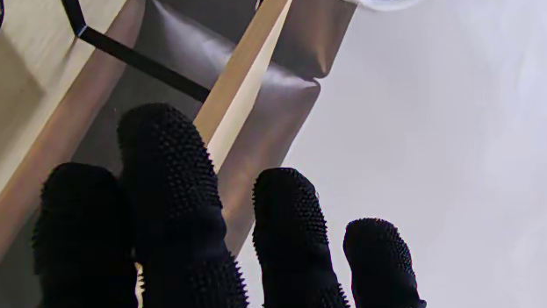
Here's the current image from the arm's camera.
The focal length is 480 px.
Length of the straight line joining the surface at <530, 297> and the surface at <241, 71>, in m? Around 0.419 m, point to point.
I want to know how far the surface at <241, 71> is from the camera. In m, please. Looks like 0.271 m.
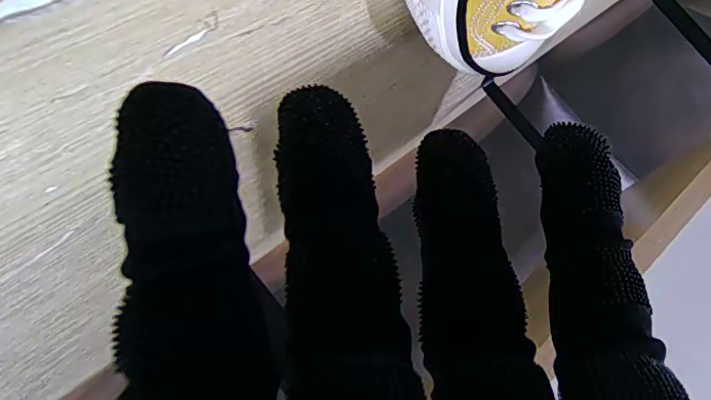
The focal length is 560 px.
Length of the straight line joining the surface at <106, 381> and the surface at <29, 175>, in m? Around 0.297 m, point to point.
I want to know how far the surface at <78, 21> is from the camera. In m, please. Looks like 0.147 m.
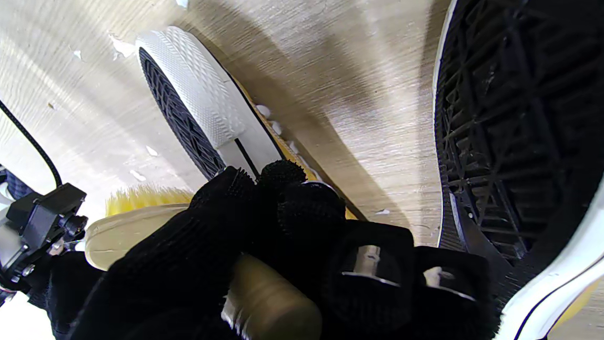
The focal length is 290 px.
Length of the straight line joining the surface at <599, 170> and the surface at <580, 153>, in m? Around 0.005 m, point to point.
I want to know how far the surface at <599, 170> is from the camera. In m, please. Looks like 0.073 m.
